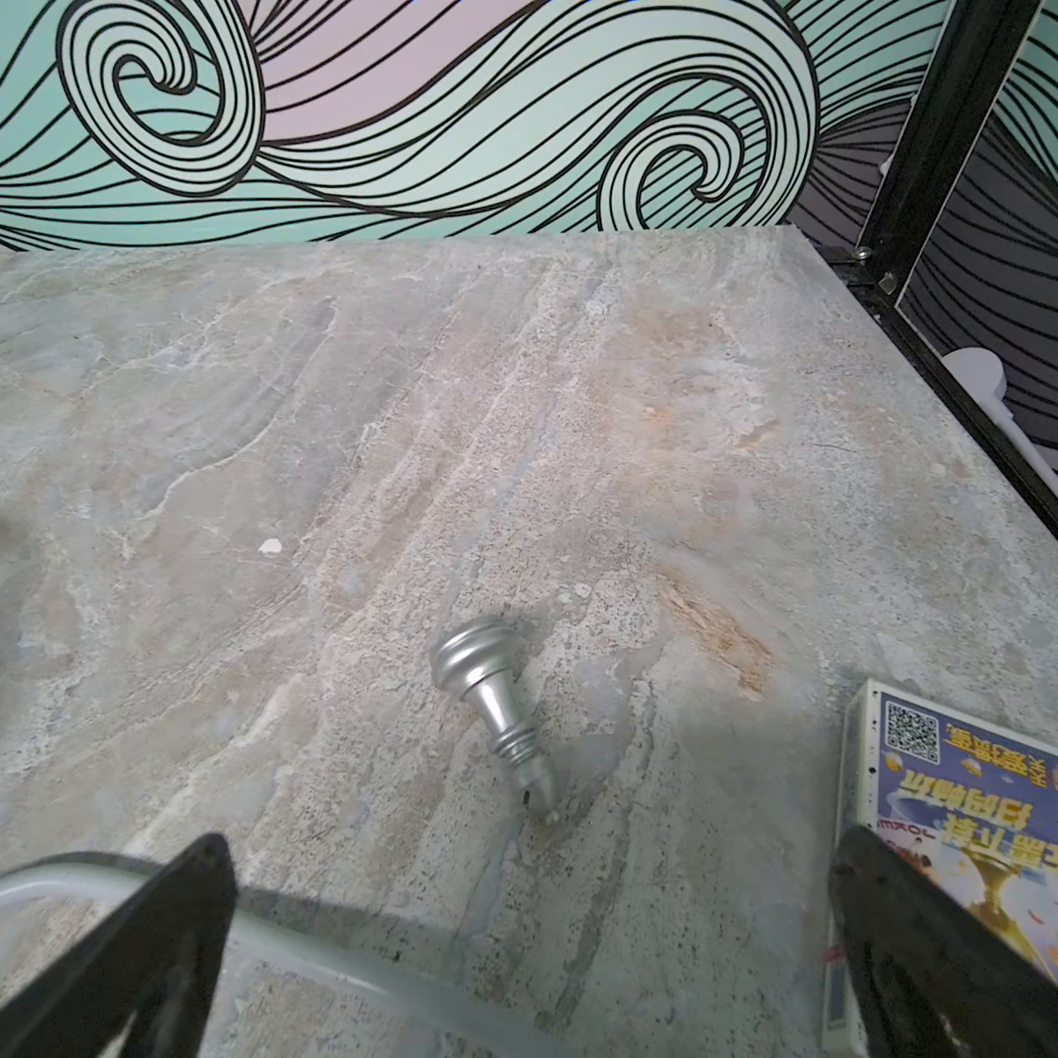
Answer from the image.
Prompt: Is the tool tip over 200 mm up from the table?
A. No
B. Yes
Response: A. No

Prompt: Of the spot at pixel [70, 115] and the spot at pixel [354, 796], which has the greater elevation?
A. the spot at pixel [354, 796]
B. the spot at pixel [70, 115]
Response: B. the spot at pixel [70, 115]

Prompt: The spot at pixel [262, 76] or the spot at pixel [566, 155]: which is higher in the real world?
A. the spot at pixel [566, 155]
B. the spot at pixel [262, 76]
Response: B. the spot at pixel [262, 76]

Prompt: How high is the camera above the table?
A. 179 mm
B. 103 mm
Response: A. 179 mm

